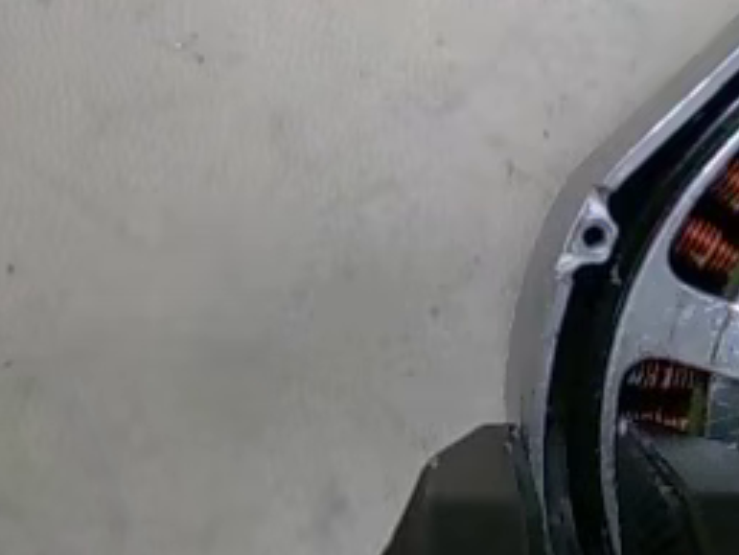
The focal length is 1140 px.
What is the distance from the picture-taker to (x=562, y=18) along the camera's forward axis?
4.67 inches

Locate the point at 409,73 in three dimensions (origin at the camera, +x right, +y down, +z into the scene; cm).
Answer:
(0.4, -2.0, 11.5)

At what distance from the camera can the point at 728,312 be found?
0.101 m

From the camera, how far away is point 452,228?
0.381 feet

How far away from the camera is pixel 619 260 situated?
105 mm

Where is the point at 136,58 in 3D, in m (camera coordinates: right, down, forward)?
(-0.022, -0.020, 0.110)

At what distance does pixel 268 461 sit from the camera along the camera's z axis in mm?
113

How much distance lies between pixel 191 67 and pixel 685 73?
0.157ft

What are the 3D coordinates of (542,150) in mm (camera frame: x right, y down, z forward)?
(18, -13, 118)

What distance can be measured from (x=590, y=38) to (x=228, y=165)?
40mm

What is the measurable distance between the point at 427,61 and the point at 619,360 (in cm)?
3.6

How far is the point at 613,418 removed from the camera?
0.337 ft

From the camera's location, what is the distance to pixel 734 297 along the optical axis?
103 mm

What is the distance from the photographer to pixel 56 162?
10.8 cm

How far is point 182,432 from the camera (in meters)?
0.111
